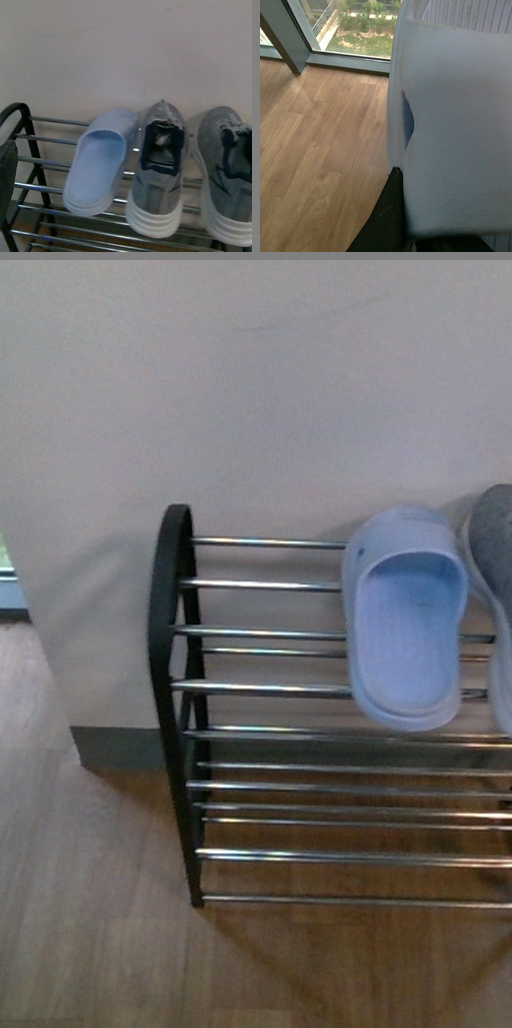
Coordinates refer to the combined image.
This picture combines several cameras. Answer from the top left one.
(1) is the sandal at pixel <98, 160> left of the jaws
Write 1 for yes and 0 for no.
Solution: 1
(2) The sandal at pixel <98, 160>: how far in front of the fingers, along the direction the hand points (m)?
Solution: 0.294 meters or so.
